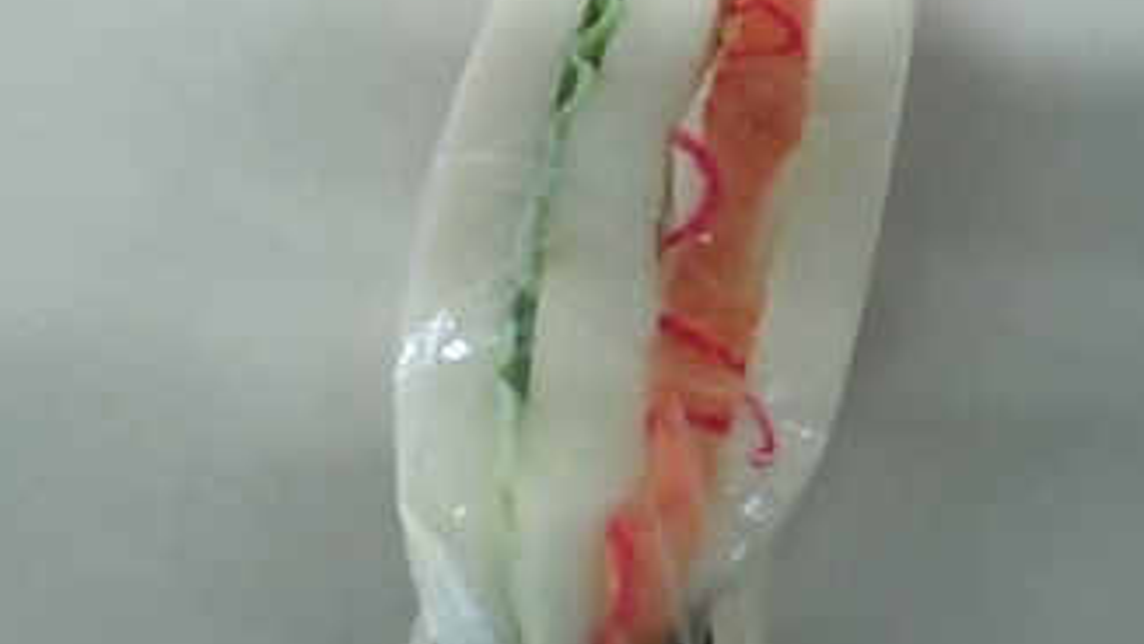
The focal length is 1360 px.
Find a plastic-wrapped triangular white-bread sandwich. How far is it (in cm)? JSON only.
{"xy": [655, 194], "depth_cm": 14.3}
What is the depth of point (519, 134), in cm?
14.9
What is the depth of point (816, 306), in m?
0.141
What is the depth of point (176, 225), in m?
0.220
